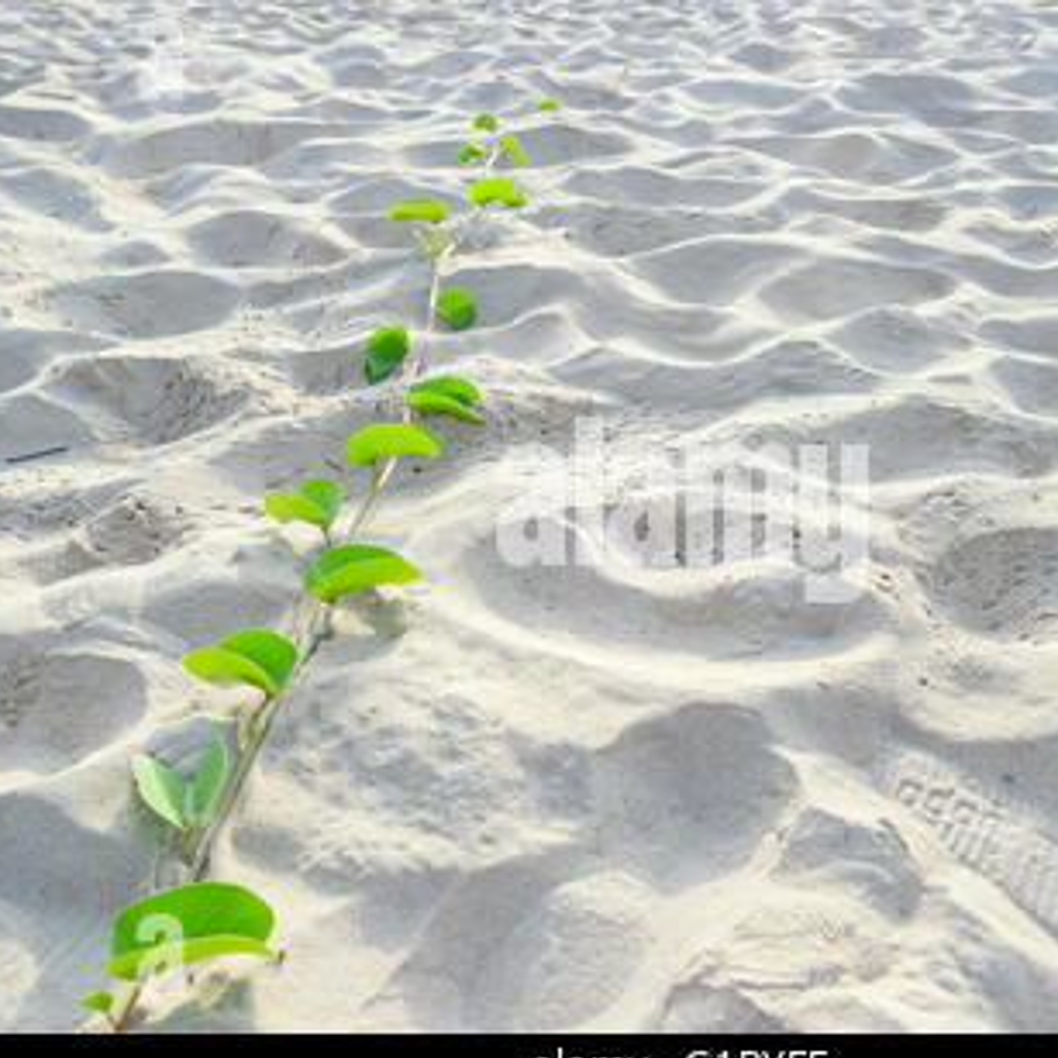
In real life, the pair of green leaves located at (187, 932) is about 88 millimeters long.
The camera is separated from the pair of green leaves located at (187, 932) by 815 millimeters.
